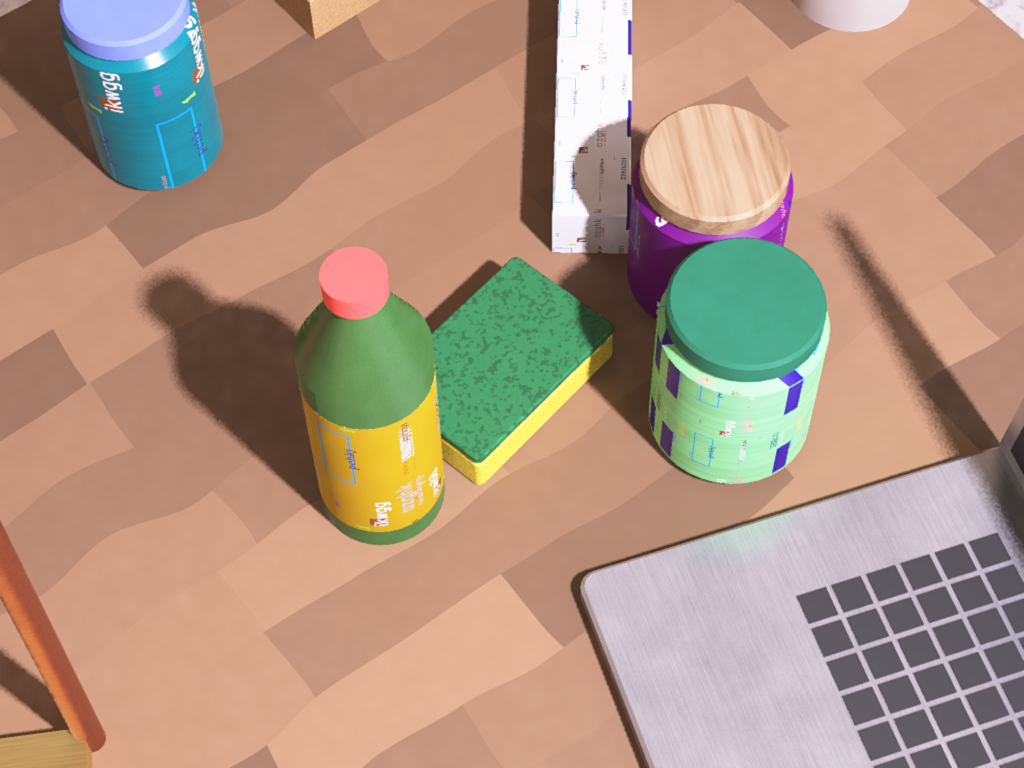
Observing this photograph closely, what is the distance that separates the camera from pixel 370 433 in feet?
3.07

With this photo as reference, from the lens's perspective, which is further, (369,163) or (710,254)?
(369,163)

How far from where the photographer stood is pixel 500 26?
1.22 metres

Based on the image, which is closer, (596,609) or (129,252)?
(596,609)

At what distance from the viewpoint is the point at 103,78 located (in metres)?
1.07

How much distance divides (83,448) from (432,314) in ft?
0.67

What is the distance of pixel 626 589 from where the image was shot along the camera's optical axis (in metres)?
1.00

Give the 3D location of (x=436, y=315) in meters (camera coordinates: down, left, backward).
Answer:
(-0.038, 0.042, -1.107)

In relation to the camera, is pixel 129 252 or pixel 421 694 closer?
pixel 421 694

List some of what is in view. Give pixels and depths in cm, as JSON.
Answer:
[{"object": "sponge", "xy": [511, 365], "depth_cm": 105.4}, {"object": "bottle", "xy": [370, 403], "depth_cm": 91.4}]

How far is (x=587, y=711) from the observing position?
3.222 feet

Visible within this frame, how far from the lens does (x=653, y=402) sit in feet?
3.41

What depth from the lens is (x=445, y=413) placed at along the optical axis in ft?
3.41

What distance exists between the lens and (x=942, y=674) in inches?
38.43

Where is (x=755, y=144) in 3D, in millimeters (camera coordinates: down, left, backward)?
(-124, -126, -1032)

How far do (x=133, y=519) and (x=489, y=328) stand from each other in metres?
0.21

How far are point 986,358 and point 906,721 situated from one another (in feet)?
0.74

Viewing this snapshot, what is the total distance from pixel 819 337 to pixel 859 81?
28.2 centimetres
